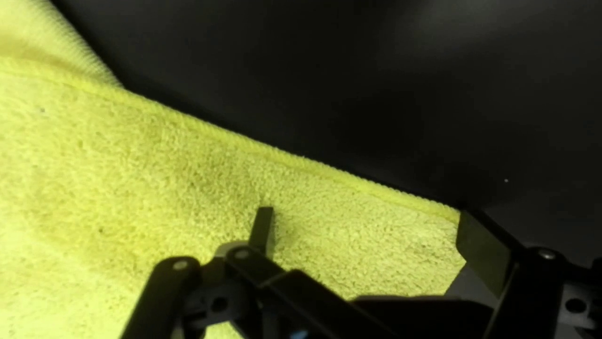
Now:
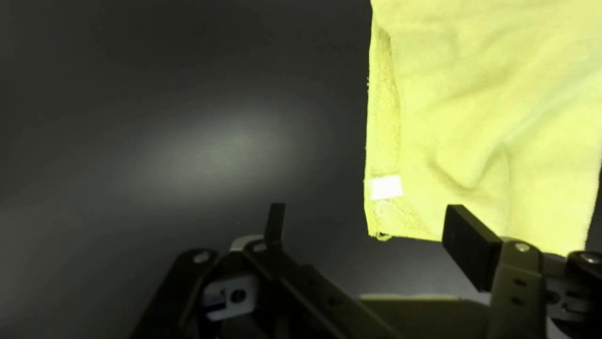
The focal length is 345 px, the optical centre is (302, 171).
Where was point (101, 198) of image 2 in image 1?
out of view
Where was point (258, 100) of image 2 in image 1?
out of view
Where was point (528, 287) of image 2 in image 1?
on the gripper
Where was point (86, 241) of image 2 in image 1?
out of view
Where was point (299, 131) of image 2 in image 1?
out of view
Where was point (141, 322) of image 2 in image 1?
on the gripper
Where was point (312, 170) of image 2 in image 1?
out of view
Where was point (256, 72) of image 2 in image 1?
out of view
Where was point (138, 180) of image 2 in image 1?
out of view
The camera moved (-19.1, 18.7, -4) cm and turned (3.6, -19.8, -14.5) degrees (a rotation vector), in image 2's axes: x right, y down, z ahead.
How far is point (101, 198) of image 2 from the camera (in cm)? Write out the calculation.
Match in image 1: out of view, so can't triangulate
Depth ≈ 38.1 cm
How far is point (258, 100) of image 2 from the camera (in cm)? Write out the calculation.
Match in image 1: out of view, so can't triangulate
Depth ≈ 34.2 cm
